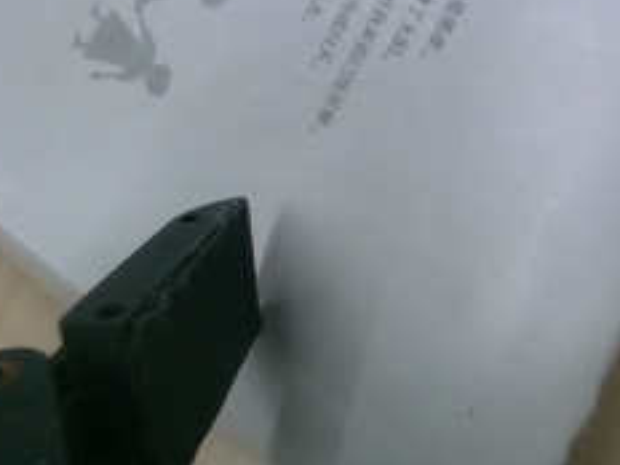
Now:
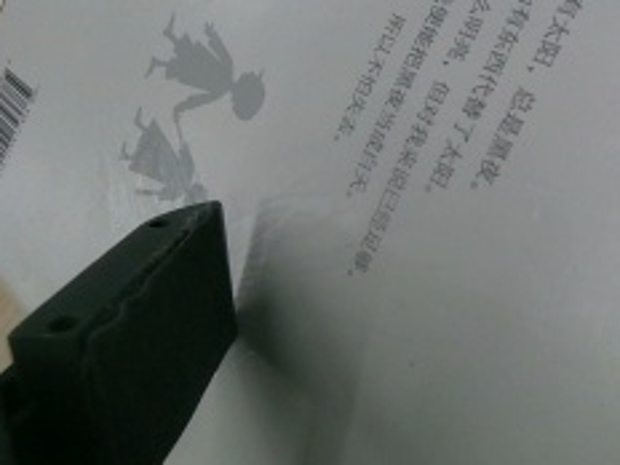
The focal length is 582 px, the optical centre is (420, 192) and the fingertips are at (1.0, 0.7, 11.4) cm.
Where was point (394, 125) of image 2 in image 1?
[357, 8]
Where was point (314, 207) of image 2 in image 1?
[281, 76]
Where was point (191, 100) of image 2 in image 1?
out of view
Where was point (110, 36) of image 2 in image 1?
out of view
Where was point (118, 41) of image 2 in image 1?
out of view
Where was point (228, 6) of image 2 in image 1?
out of view
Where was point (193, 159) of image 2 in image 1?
[156, 43]
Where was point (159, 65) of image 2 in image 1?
out of view
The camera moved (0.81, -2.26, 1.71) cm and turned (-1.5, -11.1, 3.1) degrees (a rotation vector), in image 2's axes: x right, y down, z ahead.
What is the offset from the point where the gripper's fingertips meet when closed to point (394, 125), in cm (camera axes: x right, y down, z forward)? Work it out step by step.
Match in image 1: (357, 8)
Lens distortion: small
With the camera's turn undone = (357, 8) rotated by (1.5, 11.1, -3.1) degrees = (460, -8)
Disparity in y = -8 − 125 = -133 px
Pixels from centre = -8 − 192 = -200 px
Depth = (focal length × move down − pixels from centre × move ahead) / disparity = (582 × (-2.26) − (-200) × 1.71) / (-133) = (-1315.32 − (-342)) / (-133) = -973.32 / (-133) = 7.3 cm
Right of the camera = (x − centre x) × depth / focal length = (394 − 420) × 7.3 / 582 = -0.3 cm
Down from the camera = (y − centre y) × depth / focal length = (125 − 192) × 7.3 / 582 = -0.8 cm
From the fingertips = (right, down, depth) − fingertips = (-0.3, -0.8, 7.3) − (1.0, 0.7, 11.4) = (-1.3, -1.5, -4.1) cm
Between the fingers? no
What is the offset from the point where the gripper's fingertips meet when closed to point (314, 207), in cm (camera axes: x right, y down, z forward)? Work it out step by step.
Match in image 1: (281, 76)
Lens distortion: small
With the camera's turn undone = (281, 76) rotated by (1.5, 11.1, -3.1) degrees = (390, 68)
Disparity in y = 68 − 207 = -139 px
Pixels from centre = 68 − 192 = -124 px
Depth = (focal length × move down − pixels from centre × move ahead) / disparity = (582 × (-2.26) − (-124) × 1.71) / (-139) = (-1315.32 − (-212.04)) / (-139) = -1103.28 / (-139) = 7.9 cm
Right of the camera = (x − centre x) × depth / focal length = (314 − 420) × 7.9 / 582 = -1.4 cm
Down from the camera = (y − centre y) × depth / focal length = (207 − 192) × 7.9 / 582 = 0.2 cm
From the fingertips = (right, down, depth) − fingertips = (-1.4, 0.2, 7.9) − (1.0, 0.7, 11.4) = (-2.4, -0.5, -3.5) cm
Between the fingers? maybe
